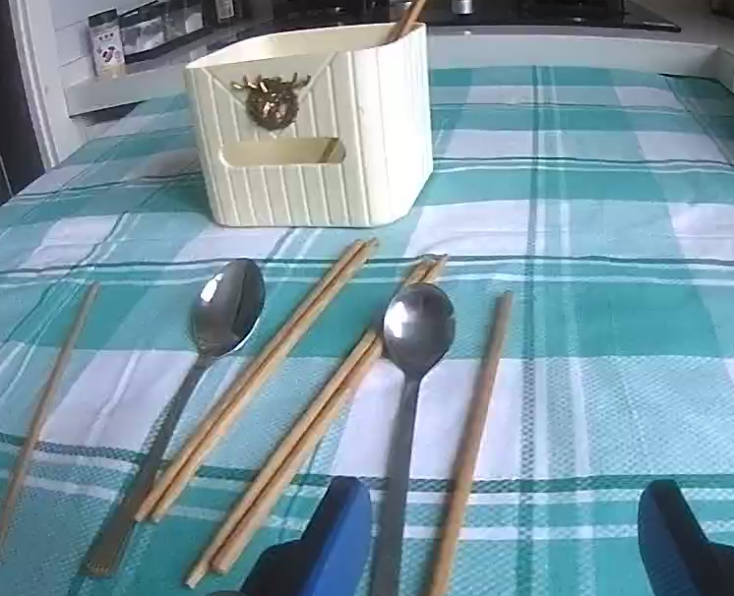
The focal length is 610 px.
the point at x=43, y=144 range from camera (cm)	91.4
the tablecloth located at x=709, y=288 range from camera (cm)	30.9
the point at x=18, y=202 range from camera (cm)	62.8
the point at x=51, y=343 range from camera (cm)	36.0
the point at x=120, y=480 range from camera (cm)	25.2
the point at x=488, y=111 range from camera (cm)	62.8
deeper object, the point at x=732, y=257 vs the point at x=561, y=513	point at x=732, y=257
